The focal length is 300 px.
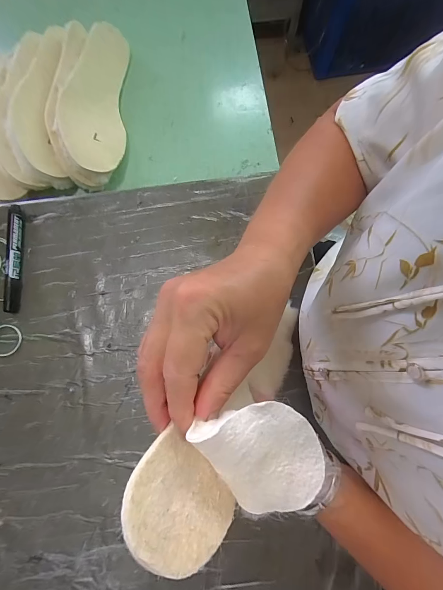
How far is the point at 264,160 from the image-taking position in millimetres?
482

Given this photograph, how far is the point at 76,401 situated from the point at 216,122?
48.3cm

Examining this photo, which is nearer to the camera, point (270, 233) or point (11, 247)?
point (270, 233)

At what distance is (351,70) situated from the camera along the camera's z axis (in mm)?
1406

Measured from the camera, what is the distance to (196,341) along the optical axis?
0.515 feet

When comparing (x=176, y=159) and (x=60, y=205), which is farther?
(x=176, y=159)

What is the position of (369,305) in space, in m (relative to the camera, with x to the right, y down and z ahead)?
(0.116, 0.008, 0.233)

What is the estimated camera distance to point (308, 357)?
1.020ft

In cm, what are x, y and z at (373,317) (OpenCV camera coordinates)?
(11.9, 1.8, 23.2)

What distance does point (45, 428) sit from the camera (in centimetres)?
36.3

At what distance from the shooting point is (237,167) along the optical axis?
0.481m

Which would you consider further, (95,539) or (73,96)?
(73,96)

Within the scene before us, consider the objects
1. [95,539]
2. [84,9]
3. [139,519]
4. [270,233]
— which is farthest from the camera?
[84,9]

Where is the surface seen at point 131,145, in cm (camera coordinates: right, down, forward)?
(-14.7, -24.5, 48.4)

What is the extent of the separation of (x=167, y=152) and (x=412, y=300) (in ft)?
1.432

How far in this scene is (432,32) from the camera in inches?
48.97

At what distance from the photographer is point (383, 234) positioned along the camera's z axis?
21.6 centimetres

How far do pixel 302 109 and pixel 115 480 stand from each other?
72.19 inches

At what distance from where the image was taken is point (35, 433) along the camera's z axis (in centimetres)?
36.2

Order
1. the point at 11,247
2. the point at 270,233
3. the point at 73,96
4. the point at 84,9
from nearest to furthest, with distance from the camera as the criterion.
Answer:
the point at 270,233
the point at 11,247
the point at 73,96
the point at 84,9

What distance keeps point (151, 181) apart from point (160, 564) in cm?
46.8

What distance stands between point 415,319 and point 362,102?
185 mm

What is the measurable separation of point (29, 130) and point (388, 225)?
491 mm
